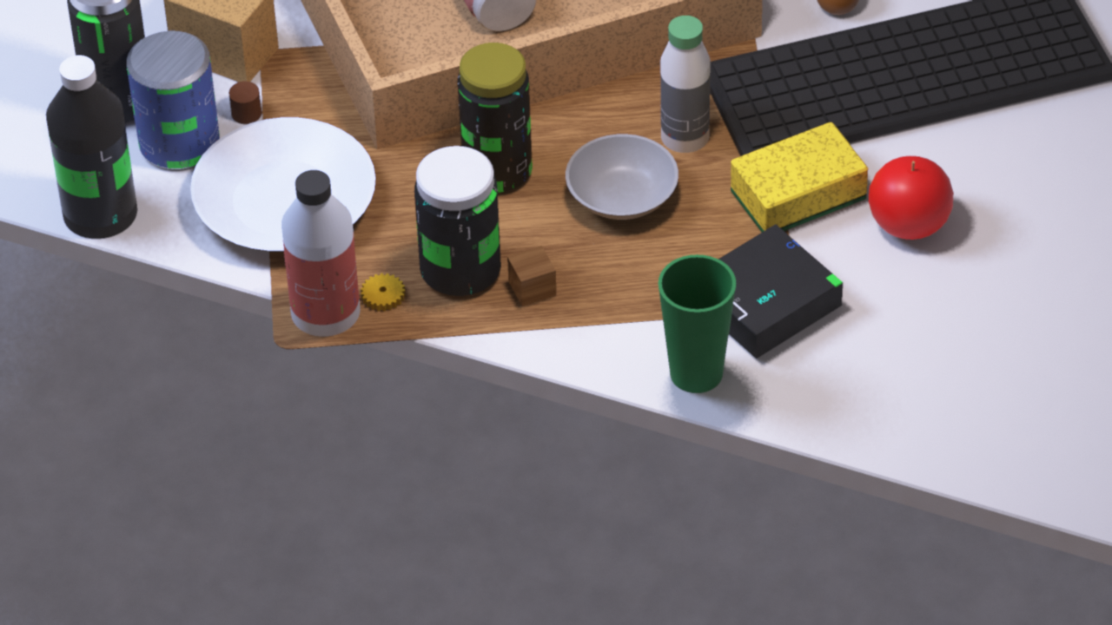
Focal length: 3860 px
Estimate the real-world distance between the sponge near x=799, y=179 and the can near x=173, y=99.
about 56 cm

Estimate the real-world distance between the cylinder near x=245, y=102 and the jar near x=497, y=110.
about 27 cm

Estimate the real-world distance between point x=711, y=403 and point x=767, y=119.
about 33 cm

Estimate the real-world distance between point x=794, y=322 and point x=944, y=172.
about 20 cm

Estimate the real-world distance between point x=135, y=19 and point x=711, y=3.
about 52 cm

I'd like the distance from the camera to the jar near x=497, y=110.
about 338 cm

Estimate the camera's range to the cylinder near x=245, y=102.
about 351 cm

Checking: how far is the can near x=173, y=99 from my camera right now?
about 342 cm

